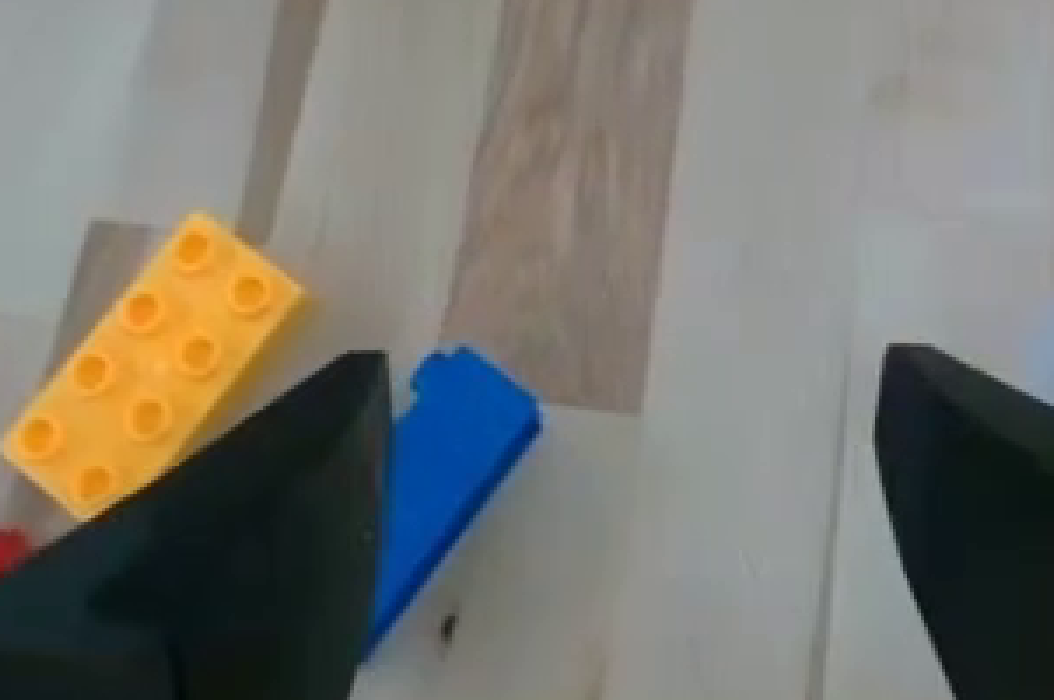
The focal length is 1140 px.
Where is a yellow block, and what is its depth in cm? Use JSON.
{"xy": [148, 372], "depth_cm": 23.4}
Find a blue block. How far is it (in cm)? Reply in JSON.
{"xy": [449, 449], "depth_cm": 21.5}
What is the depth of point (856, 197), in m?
0.260
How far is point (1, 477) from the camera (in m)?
0.248
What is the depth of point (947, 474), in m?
0.090
